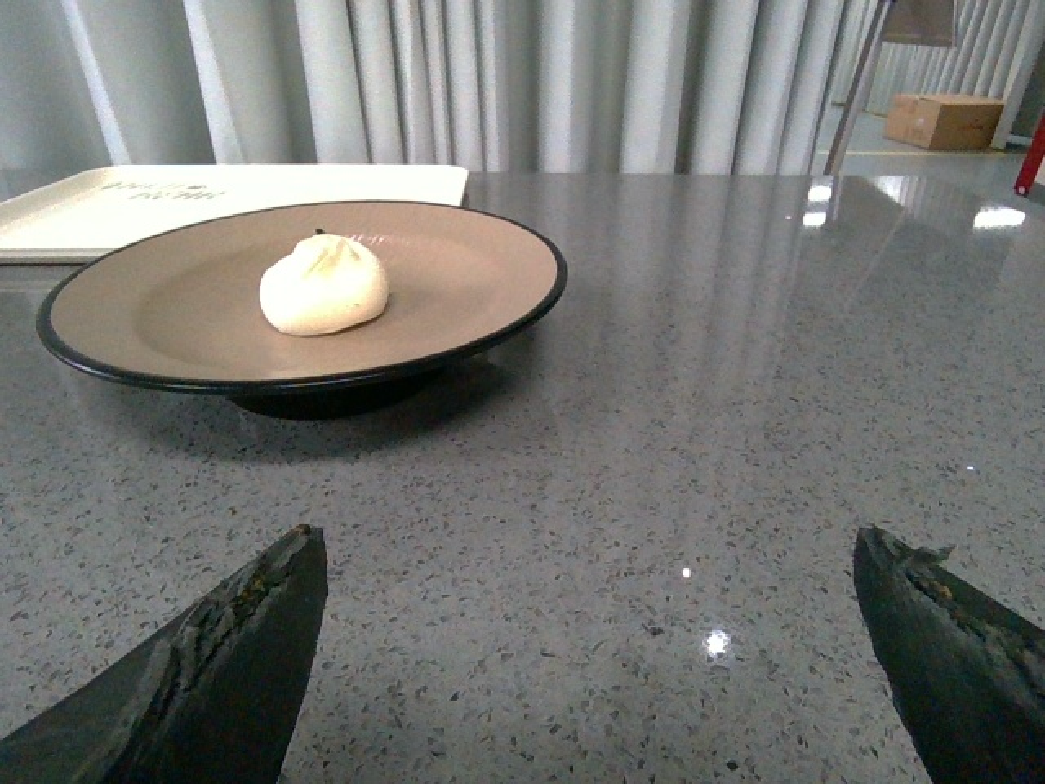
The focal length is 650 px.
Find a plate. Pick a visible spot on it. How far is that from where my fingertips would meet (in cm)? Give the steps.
Where the fingertips would meet: pixel (573, 545), depth ≈ 10.0 cm
Plate: pixel (160, 314), depth ≈ 30.0 cm
Forward = object depth − fingertip depth = 30.0 − 10.0 = 20.0 cm
Right of the fingertips ≈ -17.6 cm
Down from the fingertips ≈ -6.2 cm
Total distance = √(forward² + right² + down²) = √(20.0² + (-17.6)² + (-6.2)²) = 27.4 cm
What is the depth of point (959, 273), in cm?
43.6
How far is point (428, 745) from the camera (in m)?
0.157
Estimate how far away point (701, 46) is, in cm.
66.5
